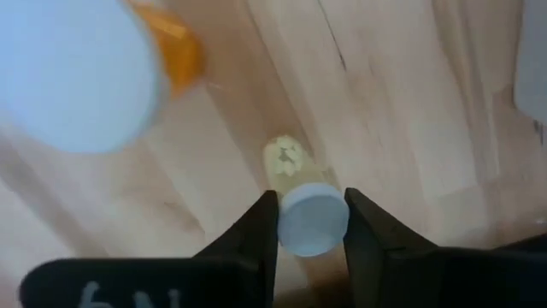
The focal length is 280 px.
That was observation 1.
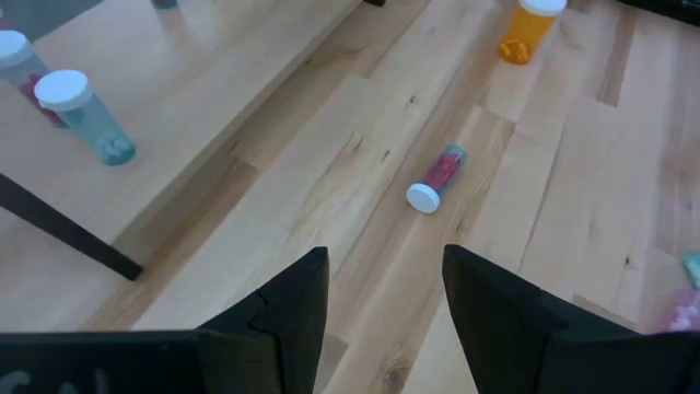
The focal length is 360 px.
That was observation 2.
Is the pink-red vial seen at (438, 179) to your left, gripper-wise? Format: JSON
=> {"answer": false}
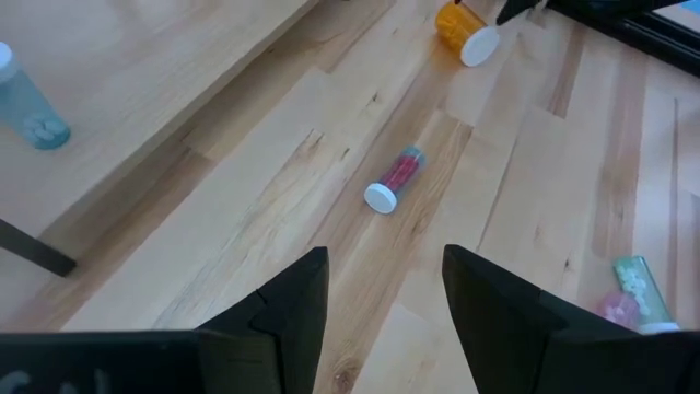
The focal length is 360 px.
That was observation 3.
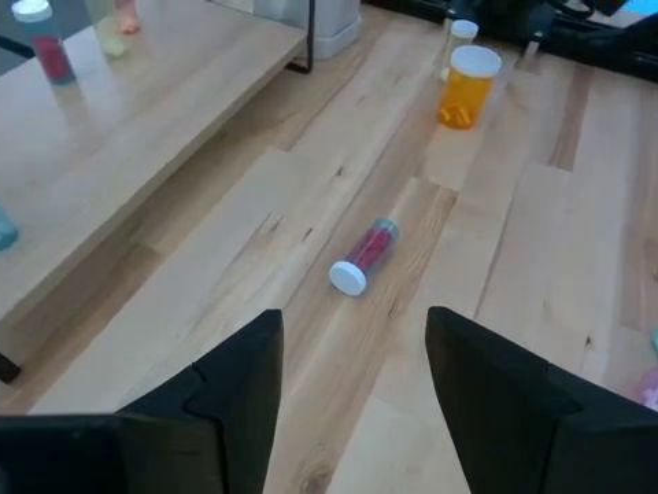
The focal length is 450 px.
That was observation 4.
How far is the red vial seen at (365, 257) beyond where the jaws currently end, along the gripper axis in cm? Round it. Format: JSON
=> {"answer_cm": 20}
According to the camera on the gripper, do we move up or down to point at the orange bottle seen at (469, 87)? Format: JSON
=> {"answer": "up"}
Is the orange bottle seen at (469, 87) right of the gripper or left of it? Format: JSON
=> {"answer": "right"}
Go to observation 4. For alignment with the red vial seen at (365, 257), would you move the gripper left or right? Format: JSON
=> {"answer": "right"}
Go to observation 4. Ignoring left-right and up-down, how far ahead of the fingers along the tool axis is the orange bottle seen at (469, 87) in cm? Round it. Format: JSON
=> {"answer_cm": 34}
